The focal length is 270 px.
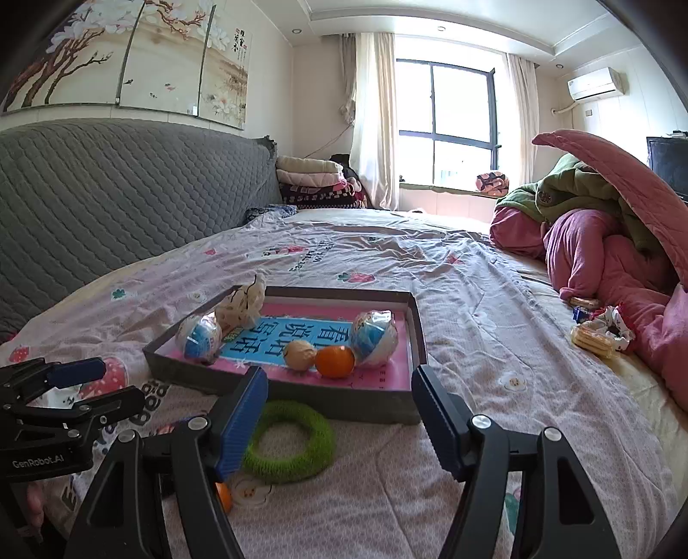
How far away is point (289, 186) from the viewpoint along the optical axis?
1.91m

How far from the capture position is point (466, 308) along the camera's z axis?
0.40 meters

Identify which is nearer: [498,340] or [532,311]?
[498,340]

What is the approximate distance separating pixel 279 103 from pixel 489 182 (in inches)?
95.04

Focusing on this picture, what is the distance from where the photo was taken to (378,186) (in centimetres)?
253.5

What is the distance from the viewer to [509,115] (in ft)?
6.78

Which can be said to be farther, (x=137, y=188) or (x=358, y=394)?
(x=137, y=188)

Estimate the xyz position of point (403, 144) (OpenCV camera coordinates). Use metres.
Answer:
(0.819, -2.081, 3.011)

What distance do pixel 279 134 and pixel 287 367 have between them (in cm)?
267.9

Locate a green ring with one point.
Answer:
(288, 443)

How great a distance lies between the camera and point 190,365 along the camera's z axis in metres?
0.22

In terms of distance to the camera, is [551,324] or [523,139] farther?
[523,139]

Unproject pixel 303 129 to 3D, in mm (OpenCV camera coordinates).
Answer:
(-429, -1918, 2489)

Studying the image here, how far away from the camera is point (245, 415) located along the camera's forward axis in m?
0.09

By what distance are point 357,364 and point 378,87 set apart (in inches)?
118.83

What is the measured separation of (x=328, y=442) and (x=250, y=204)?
1.55 meters

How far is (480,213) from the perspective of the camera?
8.589 feet

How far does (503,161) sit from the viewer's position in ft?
8.47
